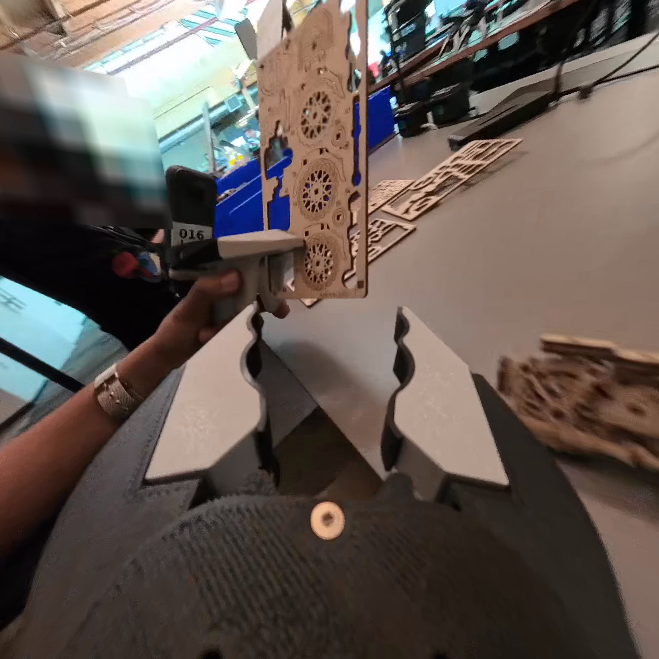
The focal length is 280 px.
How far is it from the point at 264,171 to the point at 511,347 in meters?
0.208

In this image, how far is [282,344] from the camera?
0.296 m

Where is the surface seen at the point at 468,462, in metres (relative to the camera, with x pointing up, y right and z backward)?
(-0.031, 0.032, -0.063)

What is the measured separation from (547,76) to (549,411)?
28.43 inches

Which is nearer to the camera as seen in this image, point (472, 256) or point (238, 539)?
point (238, 539)

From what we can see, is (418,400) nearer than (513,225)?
Yes

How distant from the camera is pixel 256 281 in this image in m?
0.202

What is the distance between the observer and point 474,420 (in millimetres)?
73

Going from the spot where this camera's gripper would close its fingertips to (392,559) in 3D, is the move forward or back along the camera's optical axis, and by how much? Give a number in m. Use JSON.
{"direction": "back", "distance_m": 0.107}

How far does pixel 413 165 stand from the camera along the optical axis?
0.507 metres

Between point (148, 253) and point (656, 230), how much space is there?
0.984 meters

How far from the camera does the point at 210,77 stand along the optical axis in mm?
4958

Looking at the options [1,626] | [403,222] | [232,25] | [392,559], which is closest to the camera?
[392,559]

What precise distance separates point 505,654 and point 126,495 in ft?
0.226

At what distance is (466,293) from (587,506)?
152 millimetres

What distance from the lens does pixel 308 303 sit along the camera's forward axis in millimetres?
326

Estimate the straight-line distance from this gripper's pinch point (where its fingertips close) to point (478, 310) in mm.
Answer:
124

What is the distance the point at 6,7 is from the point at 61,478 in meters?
6.533

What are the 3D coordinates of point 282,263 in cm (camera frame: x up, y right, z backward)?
(5.1, -3.6, -21.1)

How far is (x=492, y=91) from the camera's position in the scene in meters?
0.622

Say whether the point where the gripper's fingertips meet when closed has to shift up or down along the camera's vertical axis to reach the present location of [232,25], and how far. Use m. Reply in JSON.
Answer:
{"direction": "up", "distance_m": 5.396}

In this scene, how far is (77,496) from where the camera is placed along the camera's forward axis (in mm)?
57

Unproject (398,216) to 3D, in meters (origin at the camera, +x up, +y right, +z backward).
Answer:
(0.156, 0.096, -0.382)

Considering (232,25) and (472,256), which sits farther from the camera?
(232,25)

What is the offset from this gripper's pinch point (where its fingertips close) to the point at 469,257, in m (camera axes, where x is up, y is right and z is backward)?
(0.052, 0.129, -0.102)

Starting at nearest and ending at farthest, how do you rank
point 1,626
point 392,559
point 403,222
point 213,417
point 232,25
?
point 392,559, point 213,417, point 1,626, point 403,222, point 232,25

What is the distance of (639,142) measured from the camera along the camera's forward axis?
0.259 meters
